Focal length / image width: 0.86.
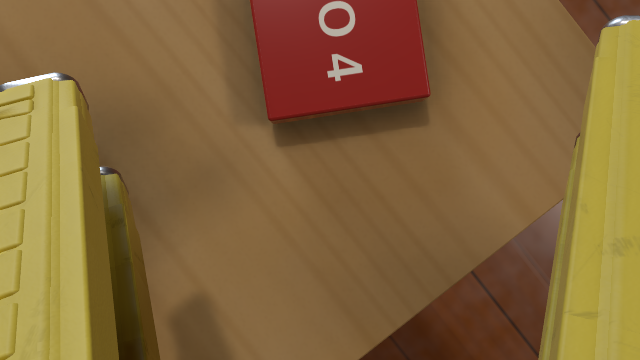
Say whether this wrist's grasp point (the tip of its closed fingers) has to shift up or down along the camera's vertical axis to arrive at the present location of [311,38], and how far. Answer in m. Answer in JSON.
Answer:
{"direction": "up", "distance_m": 0.044}

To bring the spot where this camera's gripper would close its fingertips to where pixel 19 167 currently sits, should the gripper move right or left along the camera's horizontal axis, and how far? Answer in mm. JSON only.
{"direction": "left", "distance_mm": 61}

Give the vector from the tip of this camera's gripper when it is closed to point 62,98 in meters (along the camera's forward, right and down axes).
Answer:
(-0.018, -0.063, -0.003)

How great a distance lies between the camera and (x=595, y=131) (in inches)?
3.76

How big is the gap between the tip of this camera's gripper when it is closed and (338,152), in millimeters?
106

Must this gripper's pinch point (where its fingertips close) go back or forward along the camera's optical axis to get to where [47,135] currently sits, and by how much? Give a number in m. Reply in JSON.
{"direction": "back", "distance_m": 0.032}

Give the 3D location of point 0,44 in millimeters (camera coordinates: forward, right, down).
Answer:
(251, -145, -61)

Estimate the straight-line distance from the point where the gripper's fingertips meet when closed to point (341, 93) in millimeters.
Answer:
91

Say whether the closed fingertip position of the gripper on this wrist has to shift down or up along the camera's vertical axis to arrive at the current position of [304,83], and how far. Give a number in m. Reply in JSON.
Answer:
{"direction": "up", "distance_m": 0.025}

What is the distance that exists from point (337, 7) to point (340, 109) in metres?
0.043

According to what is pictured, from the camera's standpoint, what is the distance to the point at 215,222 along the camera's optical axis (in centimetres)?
25.2

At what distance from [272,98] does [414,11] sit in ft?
0.230

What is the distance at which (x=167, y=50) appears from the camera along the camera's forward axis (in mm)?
251

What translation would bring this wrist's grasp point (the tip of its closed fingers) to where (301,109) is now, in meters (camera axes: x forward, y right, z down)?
(0.089, -0.012, -0.014)

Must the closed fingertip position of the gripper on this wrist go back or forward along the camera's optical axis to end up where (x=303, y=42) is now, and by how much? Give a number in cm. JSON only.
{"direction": "forward", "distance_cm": 8.8}

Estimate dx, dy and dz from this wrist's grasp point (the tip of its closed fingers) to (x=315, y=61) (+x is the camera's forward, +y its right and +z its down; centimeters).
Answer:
(8.8, -0.6, -3.4)

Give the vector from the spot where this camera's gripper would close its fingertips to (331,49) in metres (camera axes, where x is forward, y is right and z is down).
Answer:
(0.088, 0.001, -0.039)

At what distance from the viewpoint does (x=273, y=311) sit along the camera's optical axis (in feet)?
0.831

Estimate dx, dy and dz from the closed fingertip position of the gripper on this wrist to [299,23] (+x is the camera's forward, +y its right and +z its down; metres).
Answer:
(0.088, -0.013, -0.050)

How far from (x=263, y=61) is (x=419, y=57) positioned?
0.066 meters
